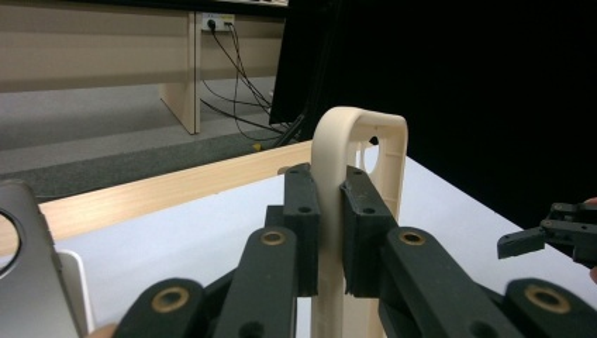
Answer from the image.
Judge whether pixel (66, 193) lies more than 1.9 feet away from the camera.
=> Yes
how far pixel (35, 107) from pixel (211, 54)
(Unit: feet) Round it. Digits only.
=> 4
distance camera pixel (35, 107)
(Unit: feet) Round it. Digits only.
=> 6
Depth of pixel (211, 54) from the viewer? (Unit: feet) Round it. Digits only.
=> 5
